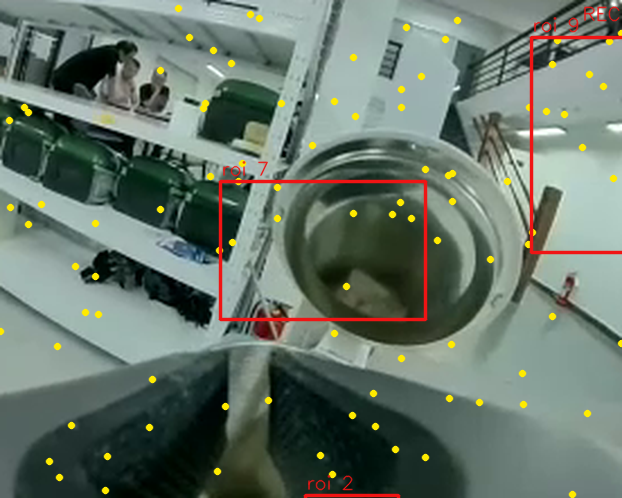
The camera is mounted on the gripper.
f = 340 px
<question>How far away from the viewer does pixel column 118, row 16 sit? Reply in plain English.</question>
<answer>The camera is separated from pixel column 118, row 16 by 3.3ft.</answer>
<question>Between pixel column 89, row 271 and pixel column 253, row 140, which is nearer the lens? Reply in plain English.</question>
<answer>Comparing pixel column 253, row 140 and pixel column 89, row 271, the smaller distance from the camera belongs to pixel column 253, row 140.</answer>
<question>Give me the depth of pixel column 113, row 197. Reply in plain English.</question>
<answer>Along the camera's viewing axis, pixel column 113, row 197 is 4.2ft out.</answer>
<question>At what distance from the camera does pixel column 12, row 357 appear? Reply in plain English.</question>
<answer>In camera coordinates, pixel column 12, row 357 has a depth of 3.5ft.</answer>
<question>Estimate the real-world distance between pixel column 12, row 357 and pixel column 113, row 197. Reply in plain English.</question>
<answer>The vector from pixel column 12, row 357 to pixel column 113, row 197 has a length of 2.6ft.</answer>
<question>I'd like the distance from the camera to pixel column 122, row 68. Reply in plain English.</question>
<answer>Measured from the camera, pixel column 122, row 68 is 8.9ft away.</answer>
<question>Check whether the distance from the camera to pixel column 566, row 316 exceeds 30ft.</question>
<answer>No.</answer>
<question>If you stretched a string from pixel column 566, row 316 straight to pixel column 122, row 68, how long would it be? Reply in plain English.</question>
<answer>Going straight from pixel column 566, row 316 to pixel column 122, row 68 covers 18.6ft.</answer>
